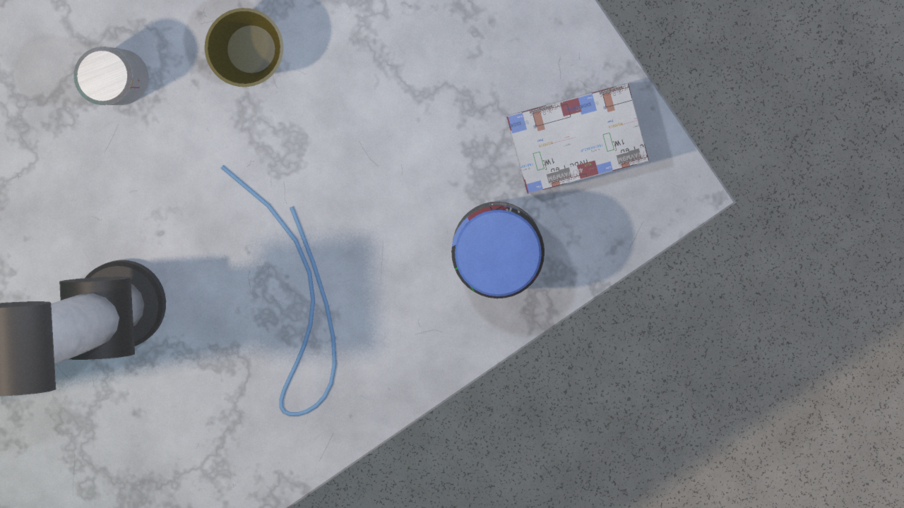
* **the jar seen at (497, 250) depth estimate (m):** 2.5
* **sensor-to-cup seen at (244, 47) distance (m):** 2.6
* **distance from camera to the can seen at (110, 76) (m):** 2.5
* **point (716, 136) vs point (366, 155) nearer:** point (366, 155)
* **distance the cup seen at (244, 47) to the jar seen at (497, 250) (m):** 0.3
* **point (227, 18) range from camera (m):** 2.5
* **point (119, 101) depth (from camera) (m):** 2.5
* **camera range to point (129, 270) (m):** 2.6
